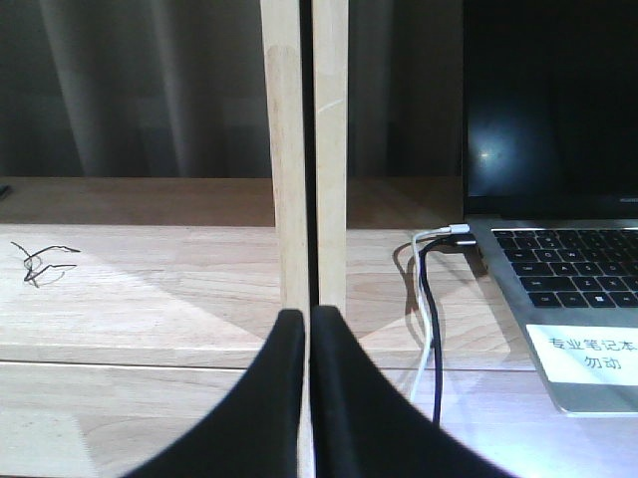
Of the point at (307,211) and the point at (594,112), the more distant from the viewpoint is the point at (594,112).
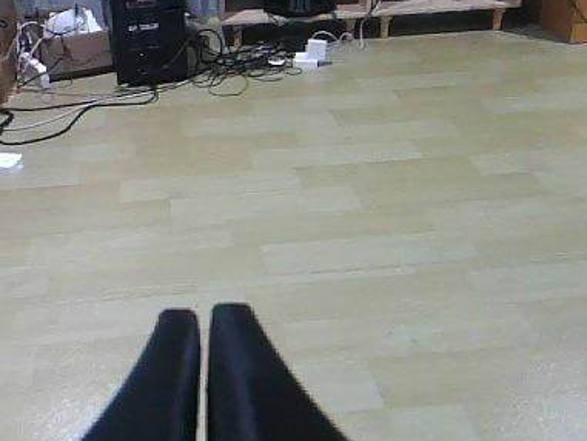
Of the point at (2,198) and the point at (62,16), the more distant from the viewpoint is the point at (62,16).
